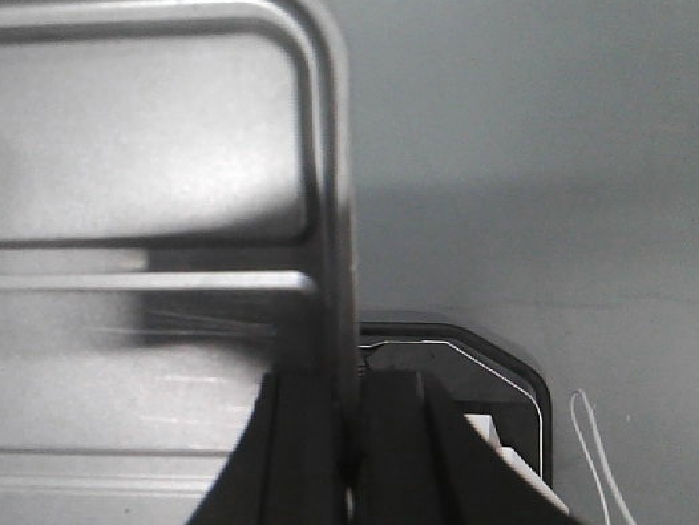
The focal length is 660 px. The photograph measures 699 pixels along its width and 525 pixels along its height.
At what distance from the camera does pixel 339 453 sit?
0.320 feet

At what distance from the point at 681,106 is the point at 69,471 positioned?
94.4 cm

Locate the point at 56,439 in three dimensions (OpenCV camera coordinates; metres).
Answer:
(-0.067, 0.041, 0.153)

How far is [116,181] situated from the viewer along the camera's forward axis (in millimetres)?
133

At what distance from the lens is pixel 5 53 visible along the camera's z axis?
12.7 cm

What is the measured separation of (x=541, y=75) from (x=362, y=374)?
0.87 m

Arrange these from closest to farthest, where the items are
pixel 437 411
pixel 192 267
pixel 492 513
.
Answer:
pixel 492 513, pixel 437 411, pixel 192 267

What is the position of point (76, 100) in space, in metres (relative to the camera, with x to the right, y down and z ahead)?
(-0.054, -0.032, 0.129)

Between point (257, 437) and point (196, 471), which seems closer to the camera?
point (257, 437)

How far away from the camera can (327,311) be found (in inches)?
5.01

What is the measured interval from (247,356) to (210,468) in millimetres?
32

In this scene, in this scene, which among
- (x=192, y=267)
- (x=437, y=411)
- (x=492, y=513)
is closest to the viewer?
(x=492, y=513)

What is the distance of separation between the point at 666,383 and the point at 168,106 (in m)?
0.92

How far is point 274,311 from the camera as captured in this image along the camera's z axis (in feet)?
0.44

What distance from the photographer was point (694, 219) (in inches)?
35.52

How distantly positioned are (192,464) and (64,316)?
4.4cm

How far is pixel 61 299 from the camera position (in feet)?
0.46

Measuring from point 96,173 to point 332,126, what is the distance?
50 mm

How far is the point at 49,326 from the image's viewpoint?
14.3 centimetres

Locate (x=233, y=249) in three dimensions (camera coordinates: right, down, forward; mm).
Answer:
(-24, -3, 133)

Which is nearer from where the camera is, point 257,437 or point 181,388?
point 257,437

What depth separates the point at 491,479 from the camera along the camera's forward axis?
0.08 m

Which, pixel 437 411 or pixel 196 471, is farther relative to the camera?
pixel 196 471
